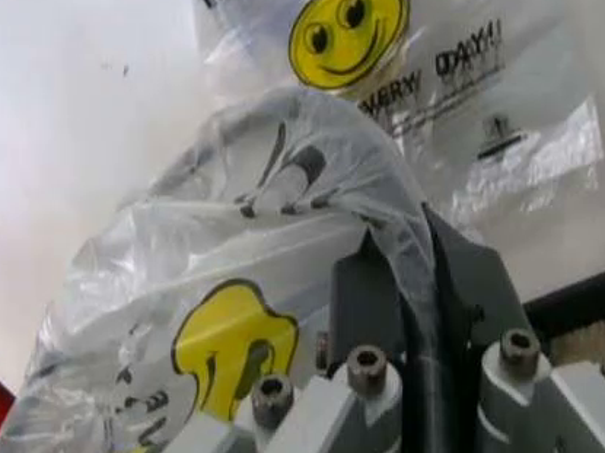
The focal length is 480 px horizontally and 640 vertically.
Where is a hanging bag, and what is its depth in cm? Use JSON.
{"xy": [387, 47], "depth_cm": 38.4}
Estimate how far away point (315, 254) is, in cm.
13.9
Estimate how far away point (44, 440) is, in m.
0.189
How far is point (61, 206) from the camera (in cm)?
59.0
